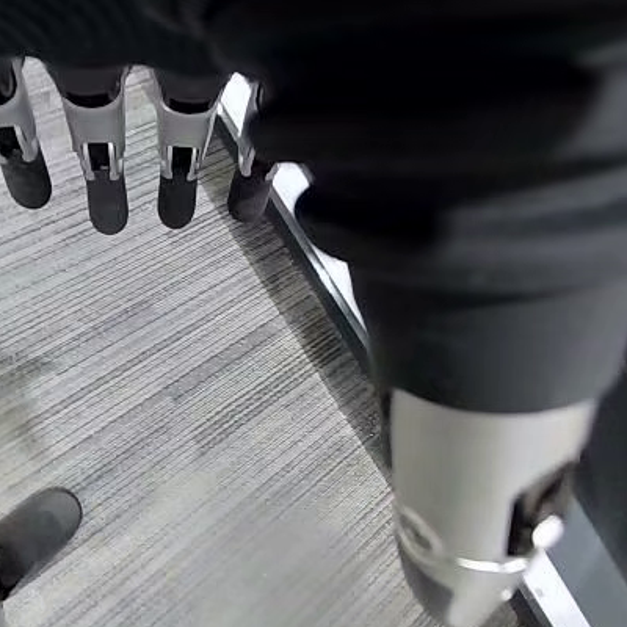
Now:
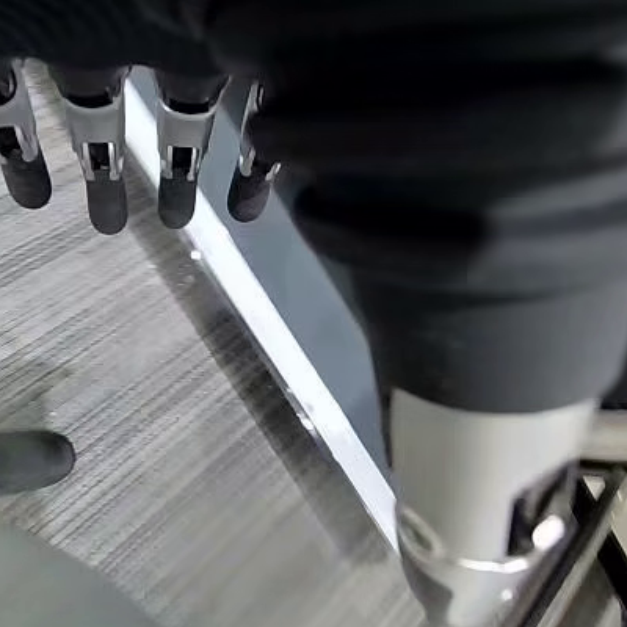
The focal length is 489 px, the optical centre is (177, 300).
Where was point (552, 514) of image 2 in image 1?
on the gripper
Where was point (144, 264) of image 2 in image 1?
[338, 418]
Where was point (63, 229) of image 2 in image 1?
[267, 386]
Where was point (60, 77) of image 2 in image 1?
on the gripper
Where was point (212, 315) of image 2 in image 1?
hidden
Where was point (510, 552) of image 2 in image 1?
on the gripper
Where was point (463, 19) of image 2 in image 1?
on the gripper
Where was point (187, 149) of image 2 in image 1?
on the gripper
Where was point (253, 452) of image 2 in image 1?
hidden
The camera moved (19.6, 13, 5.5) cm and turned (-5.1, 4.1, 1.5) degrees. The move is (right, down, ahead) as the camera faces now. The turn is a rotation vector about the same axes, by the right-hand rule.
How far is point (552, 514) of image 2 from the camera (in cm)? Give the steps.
Same point in image 1: it moves with the camera, so can't triangulate
Depth ≈ 7.2 cm
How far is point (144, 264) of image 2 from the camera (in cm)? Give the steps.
Same point in image 1: (338, 418)
Lens distortion: small
With the camera's turn undone = (338, 418) rotated by (5.1, -4.1, -1.5) degrees = (300, 367)
Shift in x = 300 - 144 = 156 px
Pixels from centre = 300 - 177 = 123 px
Depth = (focal length · move right - pixels from centre · move ahead) / shift = (489 · 19.6 - 123 · 5.5) / 156 = (9584.4 - 676.5) / 156 = 8907.9 / 156 = 57.1 cm
